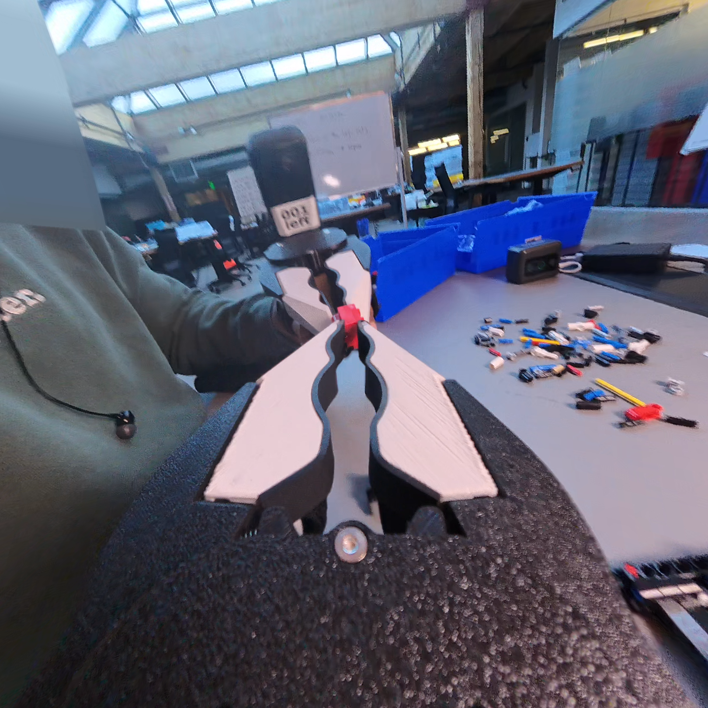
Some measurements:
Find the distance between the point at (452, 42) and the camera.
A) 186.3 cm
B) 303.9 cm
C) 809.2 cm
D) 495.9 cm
D
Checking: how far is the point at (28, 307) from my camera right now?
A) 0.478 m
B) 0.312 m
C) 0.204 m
C
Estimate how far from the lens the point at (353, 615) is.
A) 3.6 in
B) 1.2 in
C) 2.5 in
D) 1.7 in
D
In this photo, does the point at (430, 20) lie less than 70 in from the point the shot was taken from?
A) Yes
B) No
B
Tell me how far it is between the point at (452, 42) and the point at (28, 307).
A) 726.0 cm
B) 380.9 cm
A
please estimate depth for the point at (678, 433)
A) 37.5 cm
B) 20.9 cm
B
